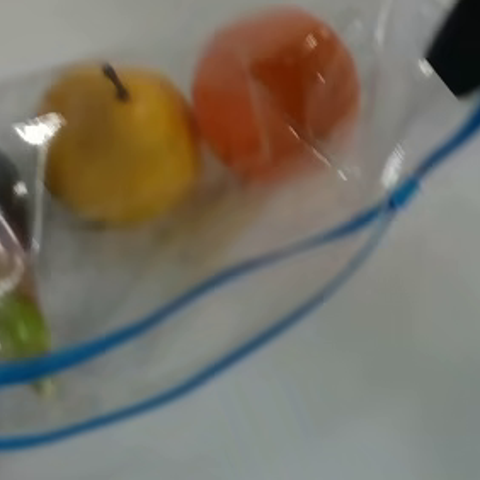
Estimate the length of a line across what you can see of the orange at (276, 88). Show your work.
True span ≈ 7.6 cm
Edge pixels: (199, 127), (348, 52)
Span in the image = sqrt((348 - 199)^2 + (127 - 52)^2) = 167 px
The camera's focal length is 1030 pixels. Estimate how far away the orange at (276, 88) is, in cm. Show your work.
Depth = focal length * true span / span in the image = 1030 * 7.6 / 167 = 46.9 cm
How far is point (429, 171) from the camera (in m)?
0.486
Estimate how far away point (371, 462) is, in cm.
40.6
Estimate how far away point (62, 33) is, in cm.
56.6
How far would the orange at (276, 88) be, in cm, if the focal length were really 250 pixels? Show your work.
Depth = focal length * true span / span in the image = 250 * 7.6 / 167 = 11.4 cm
